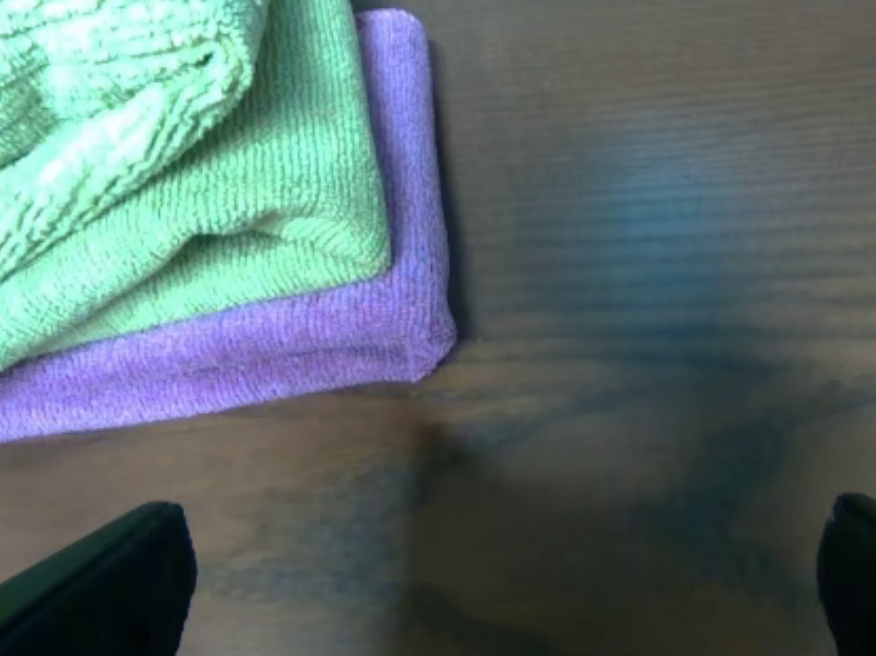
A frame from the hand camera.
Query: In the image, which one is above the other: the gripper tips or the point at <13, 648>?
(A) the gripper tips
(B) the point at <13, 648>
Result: (A) the gripper tips
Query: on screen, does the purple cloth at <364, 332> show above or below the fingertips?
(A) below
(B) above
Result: (B) above
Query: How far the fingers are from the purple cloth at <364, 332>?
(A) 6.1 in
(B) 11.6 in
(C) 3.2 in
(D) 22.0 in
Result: (C) 3.2 in
